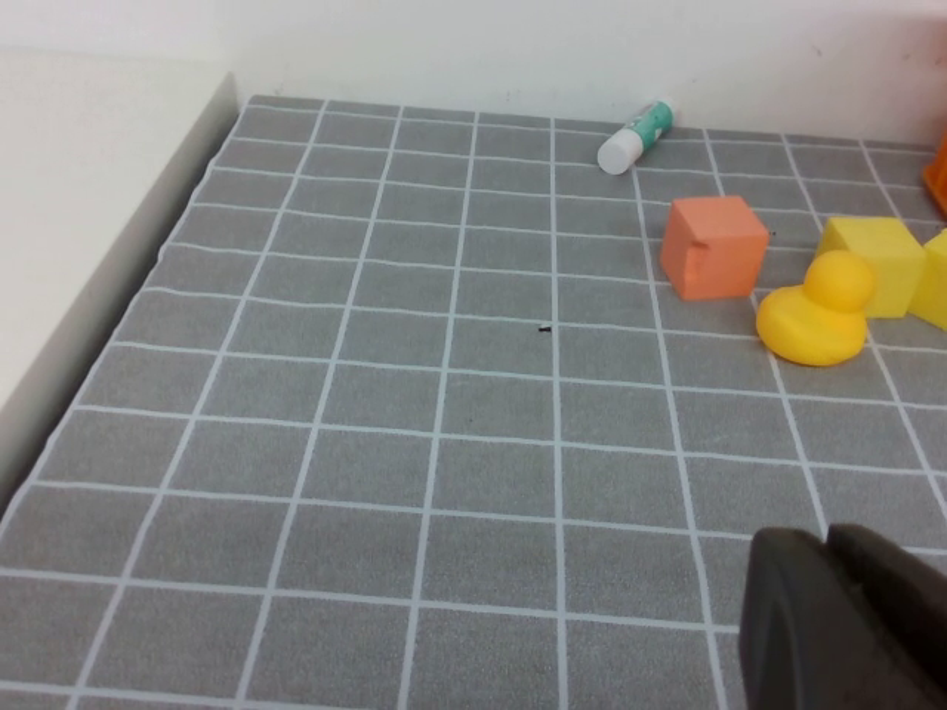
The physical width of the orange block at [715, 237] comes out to 5.0 centimetres.
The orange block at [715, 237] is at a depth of 42.1 centimetres.
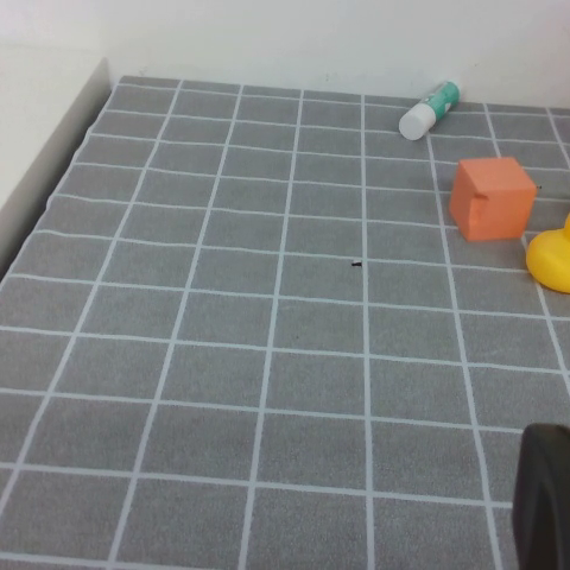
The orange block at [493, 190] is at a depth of 42.1 centimetres.
